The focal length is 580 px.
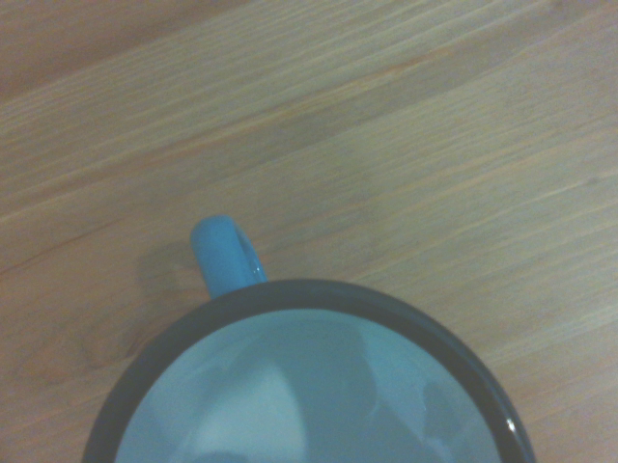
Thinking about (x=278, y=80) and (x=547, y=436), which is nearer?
(x=547, y=436)

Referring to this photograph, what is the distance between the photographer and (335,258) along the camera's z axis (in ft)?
0.66

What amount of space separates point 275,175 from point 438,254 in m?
0.06

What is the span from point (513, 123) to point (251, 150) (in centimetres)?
9.3

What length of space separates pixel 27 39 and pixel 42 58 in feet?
0.04

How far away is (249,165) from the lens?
210 mm

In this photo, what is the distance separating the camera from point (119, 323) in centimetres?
20.2

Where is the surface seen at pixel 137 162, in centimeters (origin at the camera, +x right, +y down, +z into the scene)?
(-6.1, -2.8, 21.2)

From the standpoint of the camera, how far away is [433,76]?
0.21 meters

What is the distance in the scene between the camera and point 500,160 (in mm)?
204

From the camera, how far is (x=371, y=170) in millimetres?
206

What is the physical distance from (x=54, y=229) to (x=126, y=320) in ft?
0.14

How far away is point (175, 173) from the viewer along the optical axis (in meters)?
0.21

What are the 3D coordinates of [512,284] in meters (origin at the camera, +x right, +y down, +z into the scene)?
(0.069, 0.015, 0.196)

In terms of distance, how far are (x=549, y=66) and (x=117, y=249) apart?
0.17m

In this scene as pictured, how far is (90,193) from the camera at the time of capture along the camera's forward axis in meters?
0.21

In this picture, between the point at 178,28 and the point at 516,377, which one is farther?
the point at 178,28

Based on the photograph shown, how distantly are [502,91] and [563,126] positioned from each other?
0.95 inches

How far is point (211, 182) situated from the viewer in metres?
0.21

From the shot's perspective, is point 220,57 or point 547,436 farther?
point 220,57

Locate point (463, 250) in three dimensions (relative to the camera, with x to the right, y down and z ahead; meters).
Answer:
(0.054, 0.004, 0.199)
